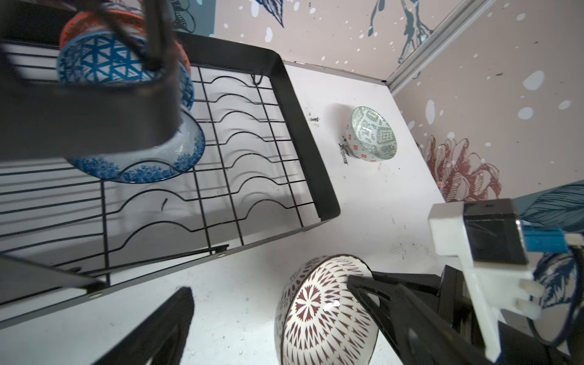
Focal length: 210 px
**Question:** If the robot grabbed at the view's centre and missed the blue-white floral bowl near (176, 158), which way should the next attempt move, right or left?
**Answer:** Left

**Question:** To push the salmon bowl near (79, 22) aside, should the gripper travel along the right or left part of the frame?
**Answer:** Left

